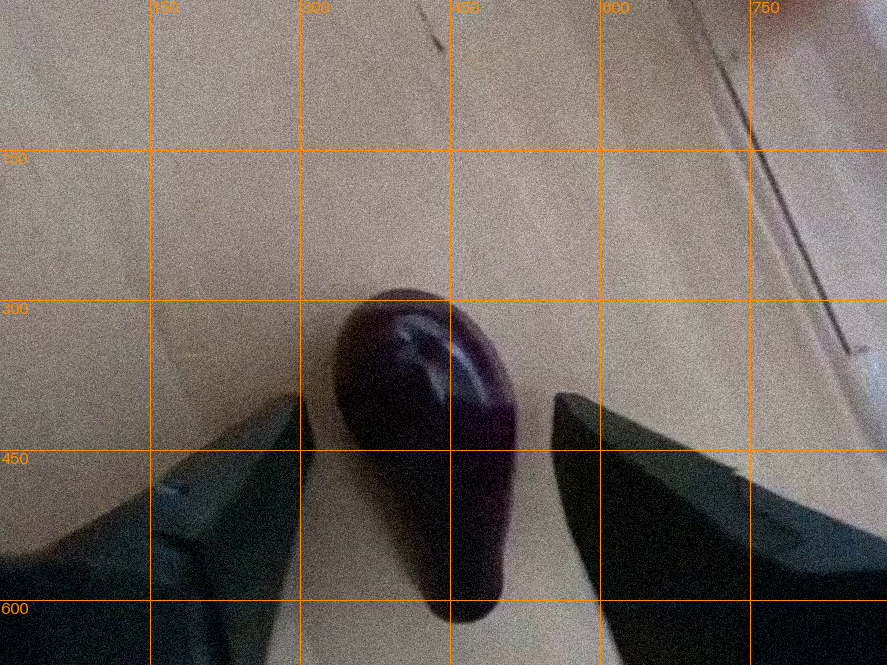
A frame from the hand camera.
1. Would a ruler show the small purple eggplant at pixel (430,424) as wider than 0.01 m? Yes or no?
Yes.
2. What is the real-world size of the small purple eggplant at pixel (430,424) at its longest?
0.049 m.
